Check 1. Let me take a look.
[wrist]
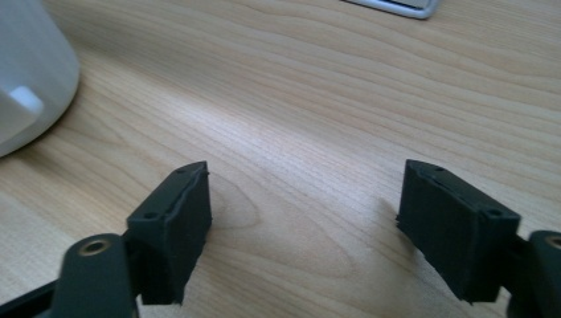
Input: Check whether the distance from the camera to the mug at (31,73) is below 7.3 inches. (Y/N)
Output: Y.
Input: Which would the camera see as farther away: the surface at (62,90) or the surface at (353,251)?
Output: The surface at (62,90).
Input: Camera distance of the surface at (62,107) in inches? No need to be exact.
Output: 5 inches.
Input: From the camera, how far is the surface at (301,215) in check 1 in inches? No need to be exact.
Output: 4 inches.
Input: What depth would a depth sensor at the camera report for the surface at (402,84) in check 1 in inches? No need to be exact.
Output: 5 inches.
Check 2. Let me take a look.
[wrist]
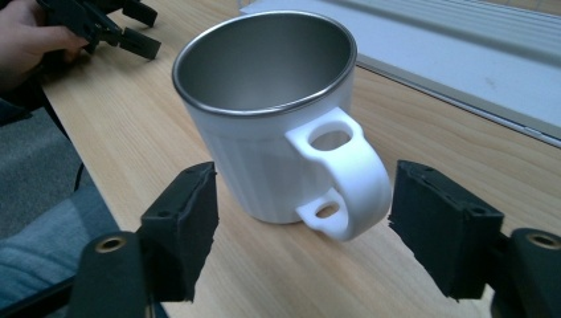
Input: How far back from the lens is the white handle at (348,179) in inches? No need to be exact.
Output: 4 inches.
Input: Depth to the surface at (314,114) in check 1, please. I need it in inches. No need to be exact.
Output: 5 inches.
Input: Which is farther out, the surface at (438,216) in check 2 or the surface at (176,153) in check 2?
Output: The surface at (176,153) in check 2.
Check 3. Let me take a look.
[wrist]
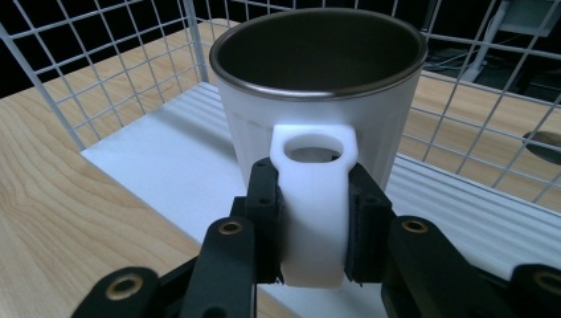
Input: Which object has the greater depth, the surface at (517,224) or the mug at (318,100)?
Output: The surface at (517,224).
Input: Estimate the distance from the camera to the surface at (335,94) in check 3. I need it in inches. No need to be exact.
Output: 3 inches.
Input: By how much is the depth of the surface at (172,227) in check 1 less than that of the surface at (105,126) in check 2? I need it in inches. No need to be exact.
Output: 8 inches.
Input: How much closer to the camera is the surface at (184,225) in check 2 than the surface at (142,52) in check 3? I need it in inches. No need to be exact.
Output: 15 inches.
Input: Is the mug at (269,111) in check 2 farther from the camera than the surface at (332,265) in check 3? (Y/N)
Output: Y.
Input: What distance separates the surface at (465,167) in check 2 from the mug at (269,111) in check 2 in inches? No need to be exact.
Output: 6 inches.
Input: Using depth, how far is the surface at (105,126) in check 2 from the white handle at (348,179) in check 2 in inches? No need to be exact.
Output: 10 inches.
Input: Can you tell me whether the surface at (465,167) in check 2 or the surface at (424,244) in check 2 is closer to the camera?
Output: The surface at (424,244) in check 2.
